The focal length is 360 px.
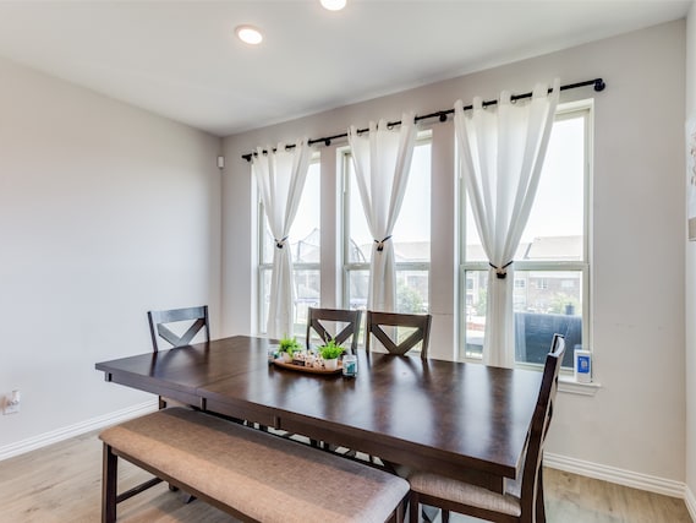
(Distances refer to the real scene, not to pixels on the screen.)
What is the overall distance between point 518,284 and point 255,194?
9.13 ft

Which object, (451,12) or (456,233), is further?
(456,233)

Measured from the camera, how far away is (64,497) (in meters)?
2.14

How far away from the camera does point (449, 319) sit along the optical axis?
274cm

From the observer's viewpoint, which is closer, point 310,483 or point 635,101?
point 310,483

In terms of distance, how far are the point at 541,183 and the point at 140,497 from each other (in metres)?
3.18

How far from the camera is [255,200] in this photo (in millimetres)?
3991

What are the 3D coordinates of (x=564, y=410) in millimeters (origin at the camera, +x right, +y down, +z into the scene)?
(1411, 970, 2303)

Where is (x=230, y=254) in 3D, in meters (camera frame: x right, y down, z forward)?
(-1.29, -0.08, 4.11)

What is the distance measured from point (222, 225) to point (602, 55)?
12.2ft

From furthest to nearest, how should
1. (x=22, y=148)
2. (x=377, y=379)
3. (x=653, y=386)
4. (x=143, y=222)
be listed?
(x=143, y=222) → (x=22, y=148) → (x=653, y=386) → (x=377, y=379)

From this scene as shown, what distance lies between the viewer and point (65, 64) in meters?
2.70

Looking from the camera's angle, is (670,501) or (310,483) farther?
(670,501)

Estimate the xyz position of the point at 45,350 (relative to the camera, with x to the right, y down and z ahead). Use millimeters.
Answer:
(-2237, 664, 2817)

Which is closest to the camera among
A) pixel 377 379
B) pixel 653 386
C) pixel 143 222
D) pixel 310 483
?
pixel 310 483

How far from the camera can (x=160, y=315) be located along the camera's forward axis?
2.55 metres

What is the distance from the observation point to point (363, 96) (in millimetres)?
3114

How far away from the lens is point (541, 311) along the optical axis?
2.49m

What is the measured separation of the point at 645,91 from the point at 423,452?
2.46 m

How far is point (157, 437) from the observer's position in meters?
1.72

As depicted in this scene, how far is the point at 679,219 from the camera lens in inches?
79.6

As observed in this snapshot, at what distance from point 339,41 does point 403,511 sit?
101 inches

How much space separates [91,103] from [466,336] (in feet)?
11.7
